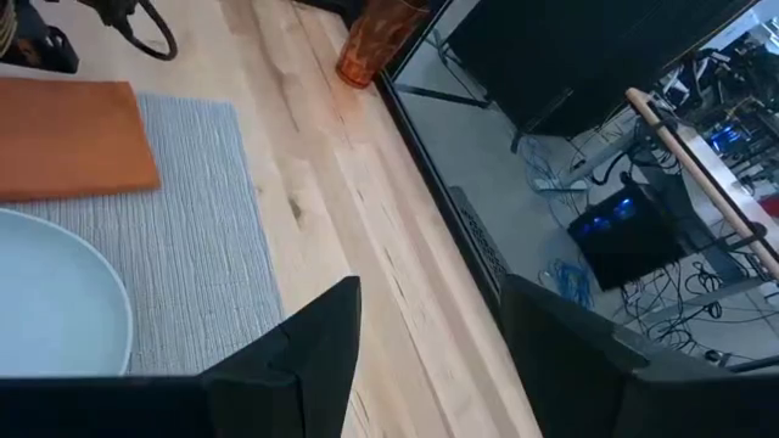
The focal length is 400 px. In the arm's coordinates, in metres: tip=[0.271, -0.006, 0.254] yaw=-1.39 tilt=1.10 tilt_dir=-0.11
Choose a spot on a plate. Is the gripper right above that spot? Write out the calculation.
Plate: pixel (66, 314)
Where the gripper would land: (228, 435)
Offset right in the picture ≈ -0.130 m
Offset up in the picture ≈ 0.064 m
Picture right, in the arm's axes = (cos(yaw), sin(yaw)) = (cos(-1.39), sin(-1.39)) = (0.180, -0.984)
Picture up, in the arm's axes = (-sin(yaw), cos(yaw)) = (0.984, 0.180)
Move = offset right × picture right + offset up × picture up = -0.130 × (0.180, -0.984) + 0.064 × (0.984, 0.180) = (0.040, 0.139) m
Goal = tip + move = (0.271, -0.006) + (0.040, 0.139) = (0.311, 0.133) m
Length of the move = √(0.040² + 0.139²) = 0.145 m
Lined up (within 0.02 m)? 0.145 ≥ 0.02, so no
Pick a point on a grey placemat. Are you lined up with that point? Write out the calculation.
Grey placemat: pixel (177, 235)
Where the gripper would land: (228, 435)
Offset right in the picture ≈ -0.084 m
Offset up in the picture ≈ 0.154 m
Picture right, in the arm's axes = (cos(yaw), sin(yaw)) = (cos(-1.39), sin(-1.39)) = (0.180, -0.984)
Picture up, in the arm's axes = (-sin(yaw), cos(yaw)) = (0.984, 0.180)
Move = offset right × picture right + offset up × picture up = -0.084 × (0.180, -0.984) + 0.154 × (0.984, 0.180) = (0.136, 0.110) m
Goal = tip + move = (0.271, -0.006) + (0.136, 0.110) = (0.407, 0.104) m
Length of the move = √(0.136² + 0.110²) = 0.175 m
Lined up (within 0.02 m)? 0.175 ≥ 0.02, so no
